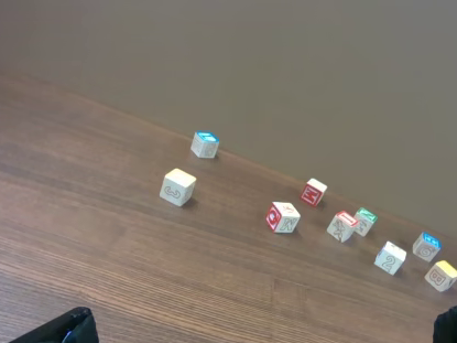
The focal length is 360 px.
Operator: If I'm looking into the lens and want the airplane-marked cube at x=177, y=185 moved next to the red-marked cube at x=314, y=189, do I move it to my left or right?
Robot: Left
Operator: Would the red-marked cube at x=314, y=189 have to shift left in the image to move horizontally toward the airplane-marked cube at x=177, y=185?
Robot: Yes
